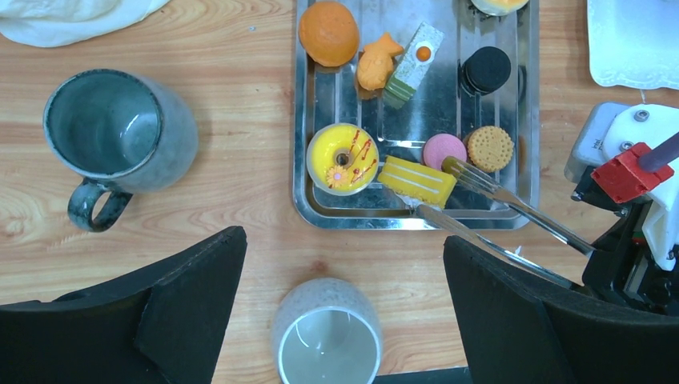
The grey mug @ [121, 132] — how wide is it in reality?
92 mm
Let me know the depth of the orange cake.
322 mm
Work out how far the steel tray @ [320, 210] is from the pink macaron @ [442, 147].
140 mm
Distance of the yellow slice @ [417, 181] from the lens?
331 mm
